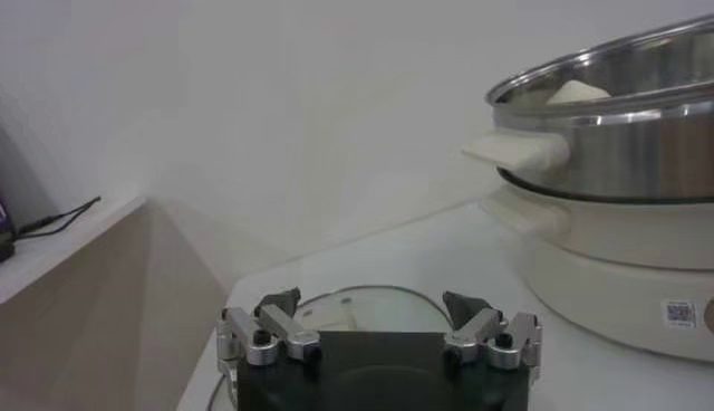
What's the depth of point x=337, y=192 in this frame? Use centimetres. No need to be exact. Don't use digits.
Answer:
Sixty-four centimetres.
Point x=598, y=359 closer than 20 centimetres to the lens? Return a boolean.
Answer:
False
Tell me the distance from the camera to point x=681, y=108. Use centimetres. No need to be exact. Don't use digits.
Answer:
Twenty-two centimetres.
